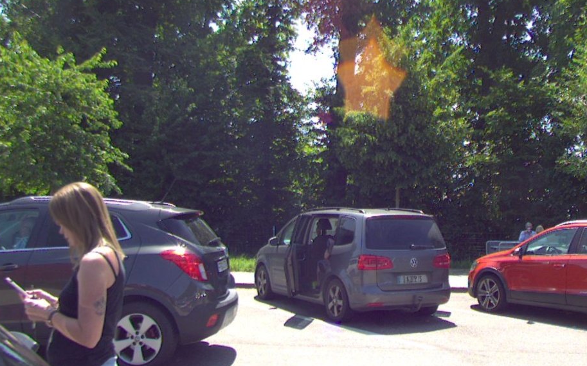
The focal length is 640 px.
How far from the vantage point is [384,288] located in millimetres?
8590

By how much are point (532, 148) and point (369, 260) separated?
1822 centimetres

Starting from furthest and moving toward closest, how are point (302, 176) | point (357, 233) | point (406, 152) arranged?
1. point (302, 176)
2. point (406, 152)
3. point (357, 233)

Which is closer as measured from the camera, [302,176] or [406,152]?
[406,152]

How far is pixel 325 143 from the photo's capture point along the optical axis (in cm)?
2572

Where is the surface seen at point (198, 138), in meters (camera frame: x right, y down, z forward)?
(-4.02, -1.81, 27.55)

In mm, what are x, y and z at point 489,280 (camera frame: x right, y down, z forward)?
(3205, 1535, 10218)

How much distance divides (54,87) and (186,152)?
9360 mm

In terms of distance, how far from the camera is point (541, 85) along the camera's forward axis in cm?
2453

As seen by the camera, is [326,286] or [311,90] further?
[311,90]

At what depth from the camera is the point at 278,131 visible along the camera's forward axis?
27344 millimetres

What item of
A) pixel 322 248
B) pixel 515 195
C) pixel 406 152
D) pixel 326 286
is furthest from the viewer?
pixel 515 195

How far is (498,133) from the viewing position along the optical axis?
2451cm

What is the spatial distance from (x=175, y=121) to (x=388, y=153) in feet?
38.2

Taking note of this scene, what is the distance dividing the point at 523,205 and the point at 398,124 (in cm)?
903

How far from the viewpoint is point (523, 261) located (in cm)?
962

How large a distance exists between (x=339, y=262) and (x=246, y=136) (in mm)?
19529

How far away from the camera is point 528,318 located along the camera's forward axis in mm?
9272

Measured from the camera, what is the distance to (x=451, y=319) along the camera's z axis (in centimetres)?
919

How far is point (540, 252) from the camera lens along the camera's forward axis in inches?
374

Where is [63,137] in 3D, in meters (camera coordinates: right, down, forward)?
(-6.41, -1.20, 18.25)

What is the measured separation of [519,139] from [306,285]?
57.9 ft
